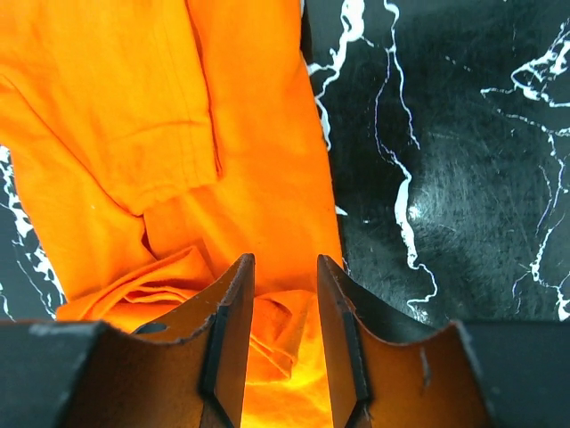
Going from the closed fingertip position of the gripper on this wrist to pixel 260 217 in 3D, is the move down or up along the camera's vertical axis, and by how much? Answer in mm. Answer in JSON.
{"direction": "up", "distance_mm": 20}

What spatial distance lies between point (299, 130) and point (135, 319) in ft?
0.476

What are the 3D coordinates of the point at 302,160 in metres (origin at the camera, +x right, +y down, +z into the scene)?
(0.007, -0.029, 0.181)

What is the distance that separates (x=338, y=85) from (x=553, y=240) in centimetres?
12.8

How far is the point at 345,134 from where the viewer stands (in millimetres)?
179

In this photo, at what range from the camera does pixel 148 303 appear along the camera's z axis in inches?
8.08

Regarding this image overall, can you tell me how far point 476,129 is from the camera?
16.3 centimetres

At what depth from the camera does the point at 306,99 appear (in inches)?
6.88

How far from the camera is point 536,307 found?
0.175 metres

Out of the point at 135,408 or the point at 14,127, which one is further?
the point at 14,127

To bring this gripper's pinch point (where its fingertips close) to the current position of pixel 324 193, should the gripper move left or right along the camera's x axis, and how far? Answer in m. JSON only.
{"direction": "right", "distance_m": 0.021}

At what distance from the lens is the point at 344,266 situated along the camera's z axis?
19.7cm

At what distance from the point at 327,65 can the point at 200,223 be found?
0.360ft

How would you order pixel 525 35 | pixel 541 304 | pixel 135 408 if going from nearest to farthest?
pixel 135 408 < pixel 525 35 < pixel 541 304

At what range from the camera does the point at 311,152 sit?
0.180 metres

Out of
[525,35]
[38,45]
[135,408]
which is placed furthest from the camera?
[38,45]

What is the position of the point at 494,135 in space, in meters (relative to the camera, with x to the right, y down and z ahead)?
(0.096, -0.038, 0.161)

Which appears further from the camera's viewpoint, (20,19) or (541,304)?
(20,19)

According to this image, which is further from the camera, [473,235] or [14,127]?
[14,127]

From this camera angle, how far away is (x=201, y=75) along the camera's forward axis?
18.0cm

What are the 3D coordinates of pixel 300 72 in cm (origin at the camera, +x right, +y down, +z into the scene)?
(0.6, -7.2, 17.2)

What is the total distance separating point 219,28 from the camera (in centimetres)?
17.3

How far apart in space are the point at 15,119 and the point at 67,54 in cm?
5.6

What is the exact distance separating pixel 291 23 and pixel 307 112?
4.2 centimetres

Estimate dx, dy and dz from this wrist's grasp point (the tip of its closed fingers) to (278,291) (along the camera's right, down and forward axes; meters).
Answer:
(-0.004, 0.023, 0.051)

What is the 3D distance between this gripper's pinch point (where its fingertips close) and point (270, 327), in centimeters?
4.9

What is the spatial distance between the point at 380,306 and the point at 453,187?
106 mm
